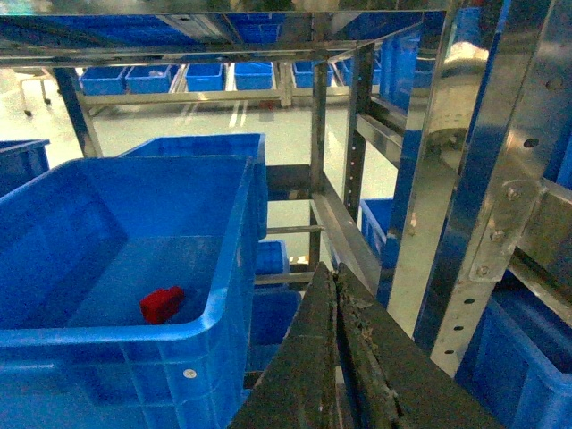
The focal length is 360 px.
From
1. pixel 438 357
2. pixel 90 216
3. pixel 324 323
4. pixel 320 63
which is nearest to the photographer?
pixel 324 323

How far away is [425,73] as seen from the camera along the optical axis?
0.265m

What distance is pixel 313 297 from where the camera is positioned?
0.269ft

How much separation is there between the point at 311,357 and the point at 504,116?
1.027 feet

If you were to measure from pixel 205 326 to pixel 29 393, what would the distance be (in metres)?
0.132

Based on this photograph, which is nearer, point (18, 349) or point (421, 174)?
point (18, 349)

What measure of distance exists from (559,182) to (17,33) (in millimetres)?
592

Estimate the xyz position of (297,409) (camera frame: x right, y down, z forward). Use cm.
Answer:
(0.1, 3.0, 5.7)

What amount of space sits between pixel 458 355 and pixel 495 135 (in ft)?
1.057

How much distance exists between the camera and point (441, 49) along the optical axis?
24.5 cm

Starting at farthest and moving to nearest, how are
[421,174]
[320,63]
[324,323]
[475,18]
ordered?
1. [320,63]
2. [421,174]
3. [475,18]
4. [324,323]

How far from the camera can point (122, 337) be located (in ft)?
0.783

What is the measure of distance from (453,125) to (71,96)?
39.31 inches

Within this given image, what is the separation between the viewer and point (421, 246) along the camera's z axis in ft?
1.139

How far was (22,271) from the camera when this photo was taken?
1.614ft

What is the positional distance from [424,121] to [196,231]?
1.692 ft

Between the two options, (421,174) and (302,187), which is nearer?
(421,174)

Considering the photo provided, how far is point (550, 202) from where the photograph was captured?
335 mm

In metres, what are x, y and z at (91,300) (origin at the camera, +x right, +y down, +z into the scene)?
(-0.302, 0.119, 0.536)

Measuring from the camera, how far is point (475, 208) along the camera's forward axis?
355mm

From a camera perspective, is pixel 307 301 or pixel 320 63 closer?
pixel 307 301

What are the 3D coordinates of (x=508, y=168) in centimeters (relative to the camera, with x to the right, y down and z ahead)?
(19.7, -4.9, 32.3)

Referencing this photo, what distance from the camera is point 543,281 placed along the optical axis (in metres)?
0.364
